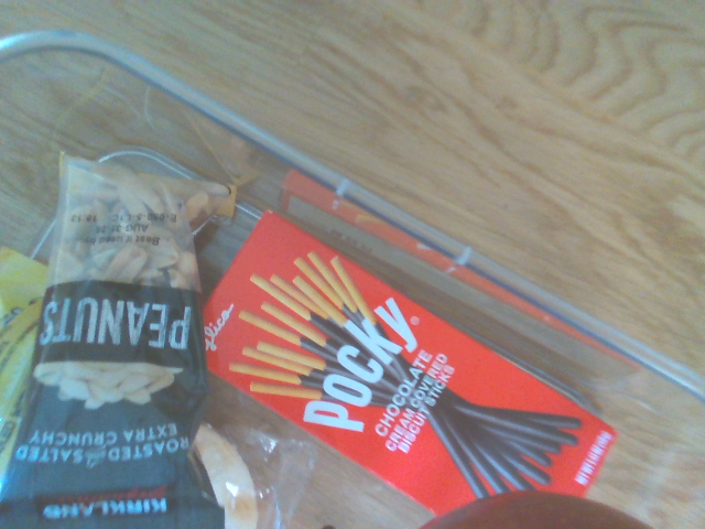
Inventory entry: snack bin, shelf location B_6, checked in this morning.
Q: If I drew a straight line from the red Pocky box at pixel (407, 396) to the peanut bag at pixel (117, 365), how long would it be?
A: about 97 mm
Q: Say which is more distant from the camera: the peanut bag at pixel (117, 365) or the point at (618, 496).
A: the point at (618, 496)
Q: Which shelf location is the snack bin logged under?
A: Shelf location B_6
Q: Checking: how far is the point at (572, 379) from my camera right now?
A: about 259 mm
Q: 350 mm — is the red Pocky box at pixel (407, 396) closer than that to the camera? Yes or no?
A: yes
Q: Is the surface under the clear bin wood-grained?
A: Yes, it has a visible wood grain.
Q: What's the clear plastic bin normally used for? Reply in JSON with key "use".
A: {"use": "holding and storing items"}
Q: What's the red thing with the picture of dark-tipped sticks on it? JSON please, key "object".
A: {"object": "box of Pocky chocolate biscuit sticks"}
